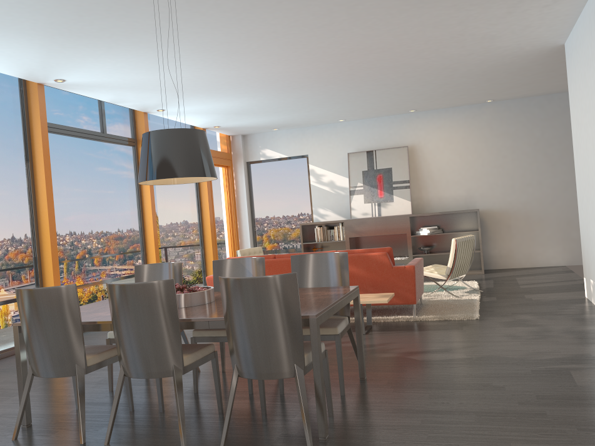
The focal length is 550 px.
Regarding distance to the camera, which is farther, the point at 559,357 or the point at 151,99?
the point at 151,99

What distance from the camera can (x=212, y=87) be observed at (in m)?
7.58

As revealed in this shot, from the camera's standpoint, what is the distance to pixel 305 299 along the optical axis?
3728mm

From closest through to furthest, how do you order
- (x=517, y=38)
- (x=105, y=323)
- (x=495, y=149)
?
(x=105, y=323) < (x=517, y=38) < (x=495, y=149)

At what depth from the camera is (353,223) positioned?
1058 cm

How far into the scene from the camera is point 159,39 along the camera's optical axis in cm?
551

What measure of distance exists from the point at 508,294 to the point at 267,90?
14.5 ft

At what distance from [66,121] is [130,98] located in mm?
933

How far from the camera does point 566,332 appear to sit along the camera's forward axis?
5118mm

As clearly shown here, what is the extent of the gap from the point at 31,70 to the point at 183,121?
3.76 meters

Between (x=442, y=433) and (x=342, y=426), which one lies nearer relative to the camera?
(x=442, y=433)

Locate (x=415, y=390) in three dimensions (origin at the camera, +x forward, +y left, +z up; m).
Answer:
(3.87, -0.82, -1.17)

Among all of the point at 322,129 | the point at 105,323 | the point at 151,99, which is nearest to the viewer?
the point at 105,323

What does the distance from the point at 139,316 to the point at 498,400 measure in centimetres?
229

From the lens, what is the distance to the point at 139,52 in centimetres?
588

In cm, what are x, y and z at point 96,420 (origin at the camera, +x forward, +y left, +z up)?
(383, 137, -135)

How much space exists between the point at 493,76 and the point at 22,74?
6.39 meters

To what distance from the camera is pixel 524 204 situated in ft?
33.6

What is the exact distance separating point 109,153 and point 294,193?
444 centimetres

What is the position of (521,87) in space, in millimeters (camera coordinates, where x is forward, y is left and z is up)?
(9264, -3772, 2276)

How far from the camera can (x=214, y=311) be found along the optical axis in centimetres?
355

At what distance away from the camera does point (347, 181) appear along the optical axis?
11.3 metres

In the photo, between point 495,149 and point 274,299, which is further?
point 495,149
